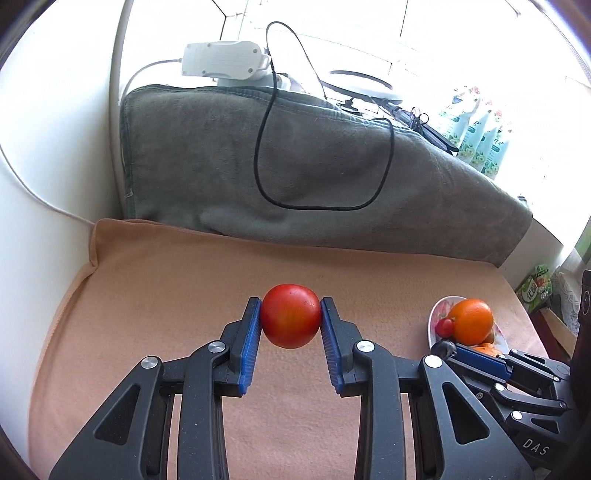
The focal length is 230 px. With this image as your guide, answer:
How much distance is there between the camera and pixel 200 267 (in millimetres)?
260

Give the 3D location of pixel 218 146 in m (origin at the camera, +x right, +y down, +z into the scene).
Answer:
(-0.082, -0.112, 0.230)

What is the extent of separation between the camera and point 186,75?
21.2 centimetres

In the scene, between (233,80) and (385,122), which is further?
(385,122)

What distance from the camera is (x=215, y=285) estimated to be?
247 mm

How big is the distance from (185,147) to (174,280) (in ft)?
0.510

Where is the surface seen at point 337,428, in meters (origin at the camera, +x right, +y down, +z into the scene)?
(0.040, 0.160, 0.149)

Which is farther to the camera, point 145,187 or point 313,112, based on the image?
point 145,187

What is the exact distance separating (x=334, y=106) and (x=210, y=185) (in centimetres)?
17.4

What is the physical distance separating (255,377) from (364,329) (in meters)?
0.133

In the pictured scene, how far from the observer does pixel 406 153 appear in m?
0.244

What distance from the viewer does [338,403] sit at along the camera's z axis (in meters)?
0.169

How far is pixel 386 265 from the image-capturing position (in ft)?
1.068

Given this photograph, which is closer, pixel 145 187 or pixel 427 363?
pixel 427 363

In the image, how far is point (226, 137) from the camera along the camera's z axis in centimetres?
22.4

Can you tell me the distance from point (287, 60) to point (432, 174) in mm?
884

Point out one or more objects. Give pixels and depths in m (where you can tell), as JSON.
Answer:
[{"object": "white wall panel", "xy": [48, 155]}, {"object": "plate", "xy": [438, 314], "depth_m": 0.243}, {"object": "grey cushion", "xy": [314, 174], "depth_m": 0.248}, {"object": "white power strip", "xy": [222, 59], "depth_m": 0.189}, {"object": "red tomato", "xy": [291, 316], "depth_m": 0.101}, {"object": "tan cloth", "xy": [185, 295], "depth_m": 0.226}]

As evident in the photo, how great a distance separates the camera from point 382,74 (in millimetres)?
769
